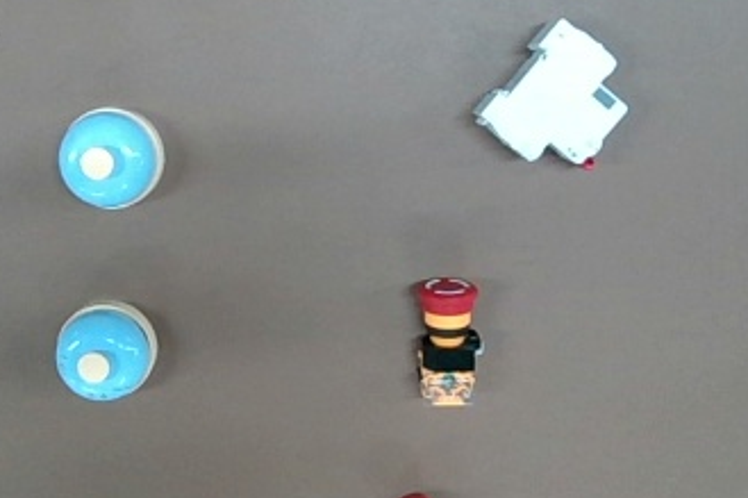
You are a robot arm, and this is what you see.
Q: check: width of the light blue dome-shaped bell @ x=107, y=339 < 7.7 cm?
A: Yep.
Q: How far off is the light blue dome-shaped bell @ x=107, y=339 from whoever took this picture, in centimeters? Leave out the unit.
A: 54.9
